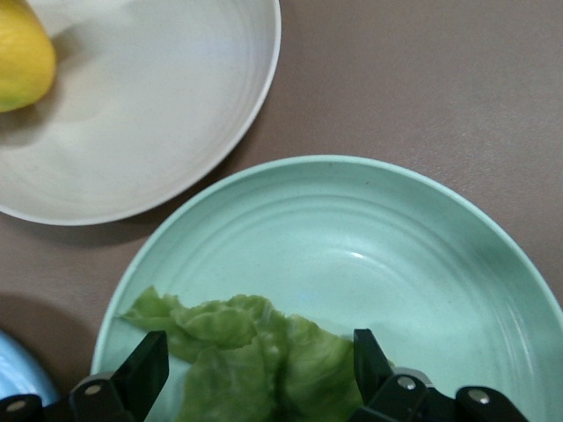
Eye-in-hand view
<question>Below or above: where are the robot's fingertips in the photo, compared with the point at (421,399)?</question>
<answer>Above</answer>
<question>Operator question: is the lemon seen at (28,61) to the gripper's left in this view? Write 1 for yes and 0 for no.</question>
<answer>1</answer>
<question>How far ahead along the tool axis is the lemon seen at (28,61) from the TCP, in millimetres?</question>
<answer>About 23 millimetres</answer>
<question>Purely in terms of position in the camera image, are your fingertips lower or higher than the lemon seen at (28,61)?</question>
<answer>Lower</answer>
